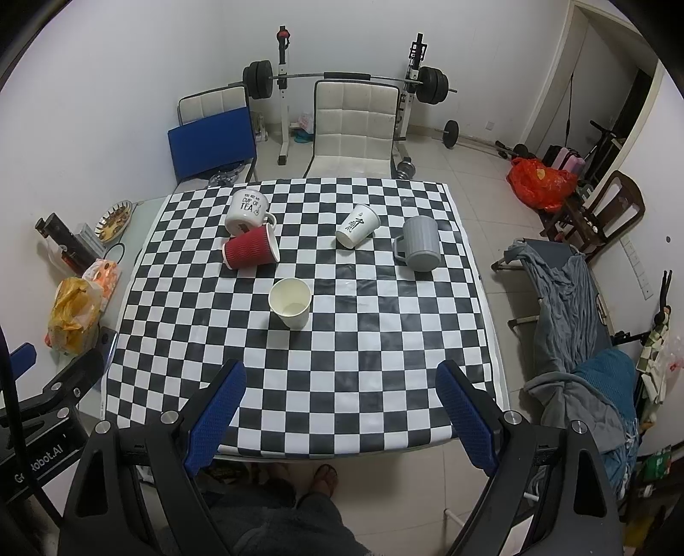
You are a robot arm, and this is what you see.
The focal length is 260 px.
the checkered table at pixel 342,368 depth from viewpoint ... 494 mm
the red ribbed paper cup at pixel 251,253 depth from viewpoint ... 538 mm
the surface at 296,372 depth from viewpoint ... 487 mm
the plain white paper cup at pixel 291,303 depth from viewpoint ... 488 mm
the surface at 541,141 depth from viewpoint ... 2076 mm
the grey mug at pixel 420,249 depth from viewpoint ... 545 mm
